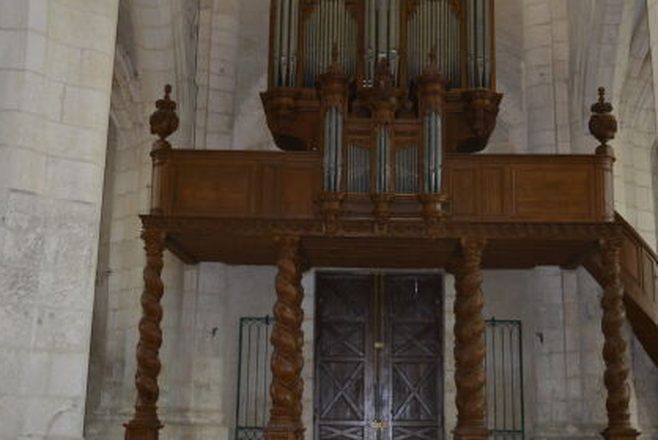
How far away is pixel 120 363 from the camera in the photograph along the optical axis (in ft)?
43.9

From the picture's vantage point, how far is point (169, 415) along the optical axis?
12791mm

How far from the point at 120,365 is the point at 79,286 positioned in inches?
215

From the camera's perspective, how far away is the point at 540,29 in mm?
13637

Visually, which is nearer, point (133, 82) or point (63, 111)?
point (63, 111)

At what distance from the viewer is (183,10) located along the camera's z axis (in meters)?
13.0

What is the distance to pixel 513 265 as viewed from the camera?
42.8ft

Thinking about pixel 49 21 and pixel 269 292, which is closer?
pixel 49 21

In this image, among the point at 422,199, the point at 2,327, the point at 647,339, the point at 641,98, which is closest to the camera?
the point at 2,327

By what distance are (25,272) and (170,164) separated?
3164mm

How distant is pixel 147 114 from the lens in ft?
42.8

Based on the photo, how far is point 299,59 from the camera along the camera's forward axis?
11937 mm

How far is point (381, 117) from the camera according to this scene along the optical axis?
35.0 feet

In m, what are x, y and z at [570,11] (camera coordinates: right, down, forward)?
(3.37, -2.89, 13.44)

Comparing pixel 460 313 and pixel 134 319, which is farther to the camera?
pixel 134 319

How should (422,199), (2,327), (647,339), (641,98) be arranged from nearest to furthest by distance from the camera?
(2,327), (422,199), (647,339), (641,98)

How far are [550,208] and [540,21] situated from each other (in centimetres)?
407

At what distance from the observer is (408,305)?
44.8 feet

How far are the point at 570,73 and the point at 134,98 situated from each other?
241 inches

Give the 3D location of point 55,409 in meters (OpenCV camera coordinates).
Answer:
(-2.18, 1.50, 7.93)

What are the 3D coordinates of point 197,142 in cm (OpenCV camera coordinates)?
(-181, -106, 1345)

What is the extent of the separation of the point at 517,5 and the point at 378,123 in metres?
4.65

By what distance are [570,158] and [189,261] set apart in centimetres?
502
